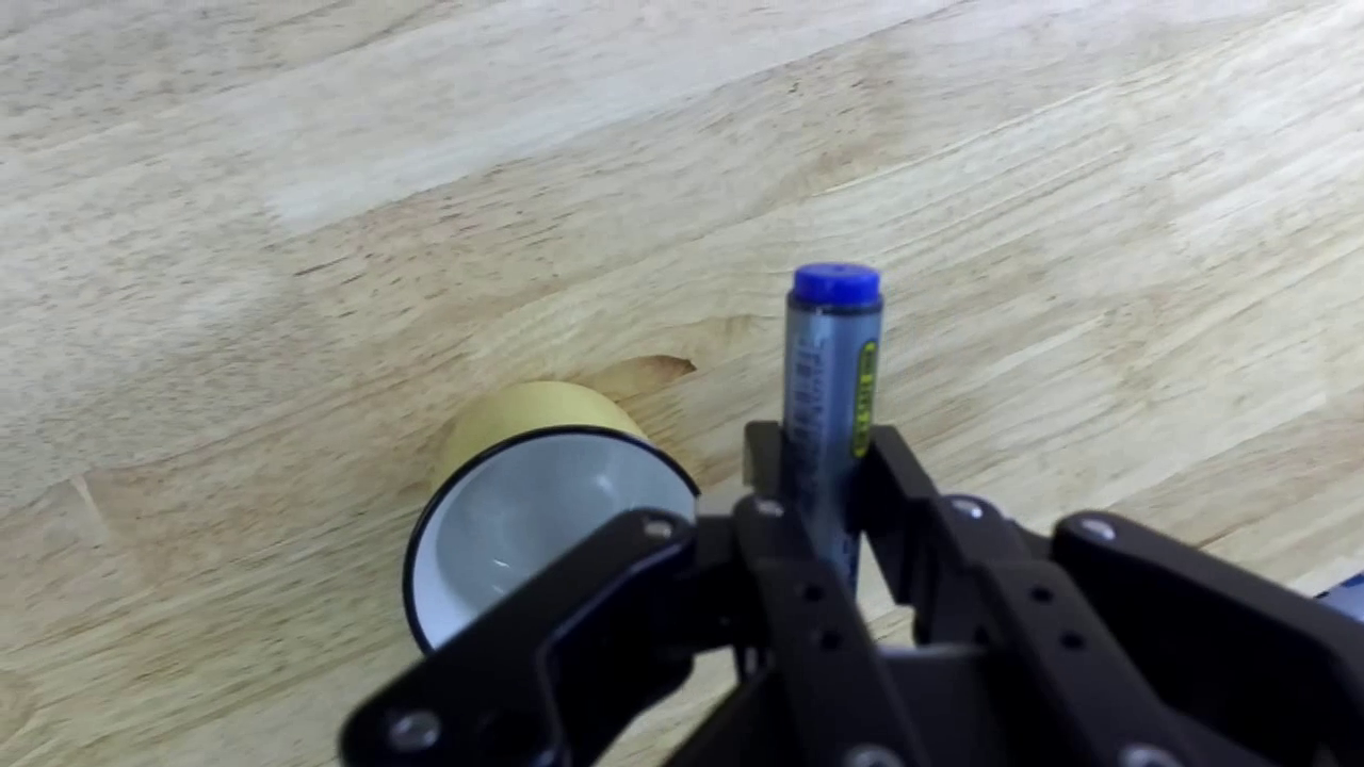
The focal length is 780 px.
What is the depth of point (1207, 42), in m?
0.352
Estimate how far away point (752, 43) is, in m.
0.301
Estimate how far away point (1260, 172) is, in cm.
37.7
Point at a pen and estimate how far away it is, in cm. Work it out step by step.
Pixel: (828, 361)
Opposite edges: (783, 424), (869, 432)
Size in the image = sqrt((869 - 783)**2 + (432 - 424)**2) = 86 px
Real size ~ 1.7 cm
Depth = focal length * real size / size in the image = 780 * 1.7 / 86 = 15.4 cm
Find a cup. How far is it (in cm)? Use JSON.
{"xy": [553, 479], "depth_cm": 31.4}
